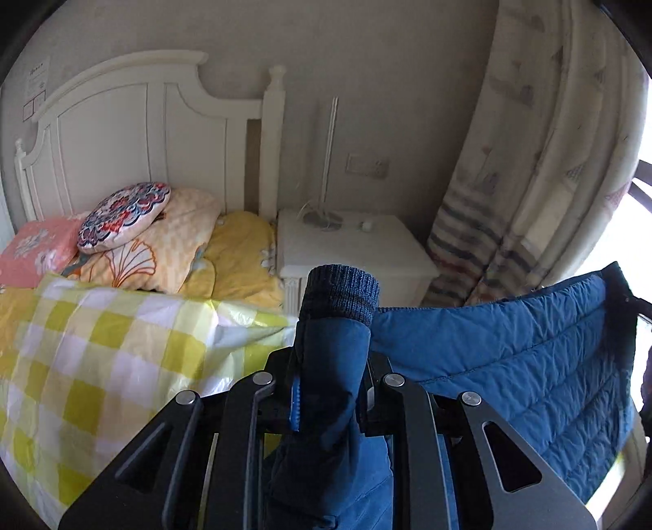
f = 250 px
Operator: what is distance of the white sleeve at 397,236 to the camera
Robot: This image doesn't seem to have a white sleeve in it.
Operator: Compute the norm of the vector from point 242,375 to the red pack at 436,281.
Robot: I don't see any red pack in this image.
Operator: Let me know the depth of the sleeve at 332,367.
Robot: 8.2 cm
